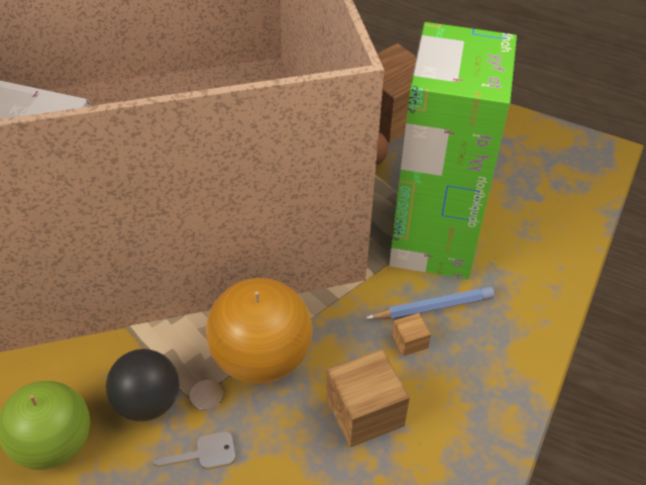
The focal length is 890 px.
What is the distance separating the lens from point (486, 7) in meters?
2.523

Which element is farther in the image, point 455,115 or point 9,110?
point 9,110

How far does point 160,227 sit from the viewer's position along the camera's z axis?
62.4cm

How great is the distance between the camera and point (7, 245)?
600 mm

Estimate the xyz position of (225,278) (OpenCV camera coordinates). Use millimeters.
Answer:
(-74, 27, 684)

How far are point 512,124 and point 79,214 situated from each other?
443 mm

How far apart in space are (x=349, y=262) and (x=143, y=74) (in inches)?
12.70

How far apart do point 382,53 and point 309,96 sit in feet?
0.948

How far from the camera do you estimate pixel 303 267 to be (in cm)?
69.7

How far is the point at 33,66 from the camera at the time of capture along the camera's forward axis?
84.9 cm

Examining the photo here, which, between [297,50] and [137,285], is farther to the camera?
[297,50]

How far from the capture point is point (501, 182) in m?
0.808

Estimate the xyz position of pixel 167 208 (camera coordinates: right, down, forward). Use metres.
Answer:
(-0.106, -0.023, 0.611)

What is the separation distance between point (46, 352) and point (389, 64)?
393 mm

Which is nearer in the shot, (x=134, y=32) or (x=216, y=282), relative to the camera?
(x=216, y=282)

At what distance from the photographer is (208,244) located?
0.649 meters

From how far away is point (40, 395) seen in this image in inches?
23.57
